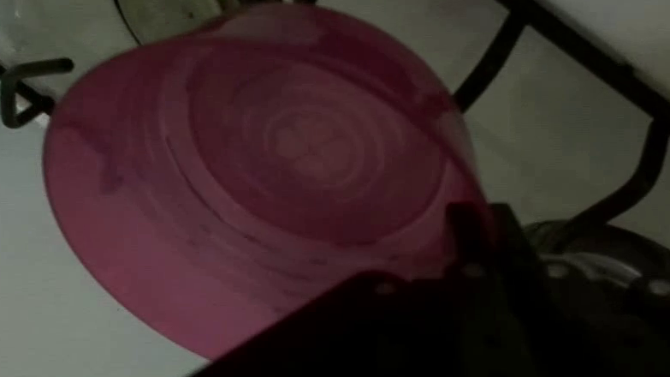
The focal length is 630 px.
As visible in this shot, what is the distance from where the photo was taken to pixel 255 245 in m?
0.21

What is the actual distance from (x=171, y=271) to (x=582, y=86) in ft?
0.48

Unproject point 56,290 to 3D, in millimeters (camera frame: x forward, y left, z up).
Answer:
(408, 176, -65)

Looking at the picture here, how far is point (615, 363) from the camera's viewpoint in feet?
0.30

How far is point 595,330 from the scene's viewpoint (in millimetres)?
100

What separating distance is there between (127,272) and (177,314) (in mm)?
21

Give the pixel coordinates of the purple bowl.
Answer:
(315, 141)

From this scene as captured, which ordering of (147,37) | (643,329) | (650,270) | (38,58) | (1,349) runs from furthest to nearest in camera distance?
(1,349) → (38,58) → (147,37) → (650,270) → (643,329)

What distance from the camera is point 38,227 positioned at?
421 millimetres

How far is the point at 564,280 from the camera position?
12.4cm

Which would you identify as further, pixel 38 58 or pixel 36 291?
pixel 36 291

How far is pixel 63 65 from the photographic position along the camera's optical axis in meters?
0.32

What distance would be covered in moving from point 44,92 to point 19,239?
0.383 ft

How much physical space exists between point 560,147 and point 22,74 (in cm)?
26.6

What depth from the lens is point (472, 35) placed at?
20.7 centimetres

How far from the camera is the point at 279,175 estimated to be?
0.659ft

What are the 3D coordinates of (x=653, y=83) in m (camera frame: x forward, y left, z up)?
(0.183, -0.095, 0.031)

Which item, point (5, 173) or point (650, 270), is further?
point (5, 173)
